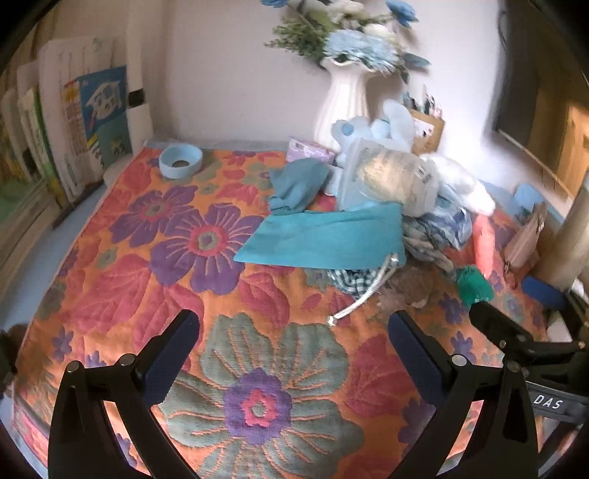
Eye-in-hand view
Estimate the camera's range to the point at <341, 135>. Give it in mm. I'd say 255 mm.
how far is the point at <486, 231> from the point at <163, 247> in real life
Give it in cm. They're about 30.6 cm apart.
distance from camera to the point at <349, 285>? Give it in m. Estimated at 0.158 m.
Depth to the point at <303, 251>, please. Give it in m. Its depth is about 0.161 m.
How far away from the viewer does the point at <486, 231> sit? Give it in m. The depth is 0.155 m.
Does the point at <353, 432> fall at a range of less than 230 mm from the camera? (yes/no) Yes.
